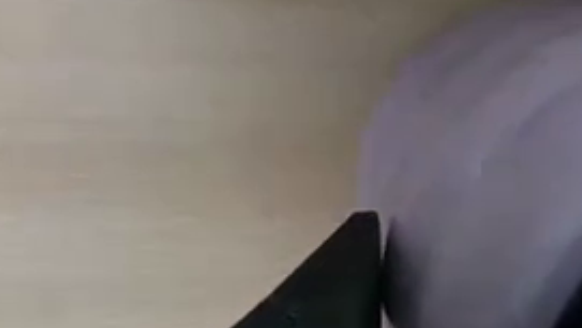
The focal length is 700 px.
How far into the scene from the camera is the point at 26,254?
18.4 cm

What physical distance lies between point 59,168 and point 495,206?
5.19 inches

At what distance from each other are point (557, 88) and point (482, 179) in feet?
0.047

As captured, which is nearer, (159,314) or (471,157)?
(471,157)

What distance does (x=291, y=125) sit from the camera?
17.9cm

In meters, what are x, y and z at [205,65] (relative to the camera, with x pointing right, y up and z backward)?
(-0.021, 0.025, -0.178)

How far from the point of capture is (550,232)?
0.228 ft

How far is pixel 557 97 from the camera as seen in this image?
3.12 inches

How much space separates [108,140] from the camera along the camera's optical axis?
7.11 inches

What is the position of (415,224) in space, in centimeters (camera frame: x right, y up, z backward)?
(1.7, -0.8, -9.0)

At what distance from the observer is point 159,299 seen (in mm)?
185

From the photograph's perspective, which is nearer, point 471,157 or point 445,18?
point 471,157

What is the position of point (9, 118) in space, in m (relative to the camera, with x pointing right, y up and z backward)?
(-0.069, 0.012, -0.180)

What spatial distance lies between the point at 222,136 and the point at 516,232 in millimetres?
116

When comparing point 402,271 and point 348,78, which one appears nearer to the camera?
point 402,271

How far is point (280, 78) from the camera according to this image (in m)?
0.178

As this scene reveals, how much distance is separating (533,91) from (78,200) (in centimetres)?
13.0

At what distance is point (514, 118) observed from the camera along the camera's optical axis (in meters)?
0.082

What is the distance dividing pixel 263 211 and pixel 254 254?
0.037ft

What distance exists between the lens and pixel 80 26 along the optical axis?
17.7cm
